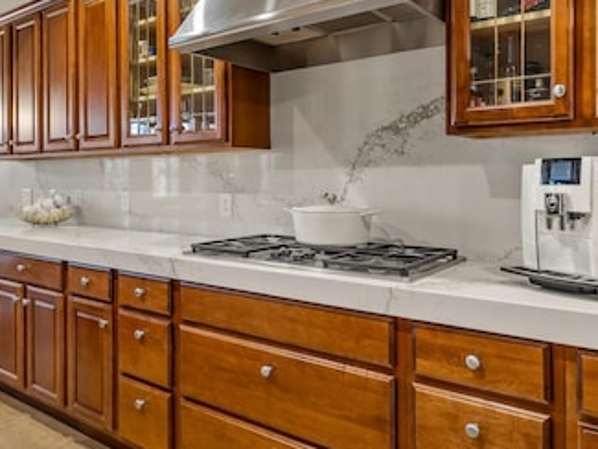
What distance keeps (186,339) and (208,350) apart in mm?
127

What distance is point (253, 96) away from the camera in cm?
268

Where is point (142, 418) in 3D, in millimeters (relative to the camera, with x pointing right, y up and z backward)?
(-667, -811, -2453)

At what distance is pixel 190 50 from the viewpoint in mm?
2289

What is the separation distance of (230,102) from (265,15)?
0.63m

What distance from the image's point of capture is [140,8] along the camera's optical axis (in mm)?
2865

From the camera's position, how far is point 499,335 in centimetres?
156

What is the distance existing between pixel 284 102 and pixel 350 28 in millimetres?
533

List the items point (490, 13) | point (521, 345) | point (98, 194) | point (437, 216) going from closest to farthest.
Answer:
point (521, 345) → point (490, 13) → point (437, 216) → point (98, 194)

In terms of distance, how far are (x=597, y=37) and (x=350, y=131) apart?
3.52ft

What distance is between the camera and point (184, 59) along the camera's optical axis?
2.68m

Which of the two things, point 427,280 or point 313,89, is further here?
point 313,89

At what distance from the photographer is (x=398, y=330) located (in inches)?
68.5

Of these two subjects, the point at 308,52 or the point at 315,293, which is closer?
the point at 315,293

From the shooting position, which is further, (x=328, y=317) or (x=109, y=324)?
(x=109, y=324)

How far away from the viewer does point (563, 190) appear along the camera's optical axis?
5.38 ft

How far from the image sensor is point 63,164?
13.0 ft

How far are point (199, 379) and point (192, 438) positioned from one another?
0.24 m

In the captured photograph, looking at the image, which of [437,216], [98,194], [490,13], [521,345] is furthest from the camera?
[98,194]

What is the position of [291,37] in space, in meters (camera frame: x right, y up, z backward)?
(-0.04, 0.79, -2.37)

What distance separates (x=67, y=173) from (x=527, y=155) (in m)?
3.07

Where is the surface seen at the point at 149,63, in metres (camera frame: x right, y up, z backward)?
(-0.77, 0.83, -2.86)

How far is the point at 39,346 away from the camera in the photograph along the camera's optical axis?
115 inches
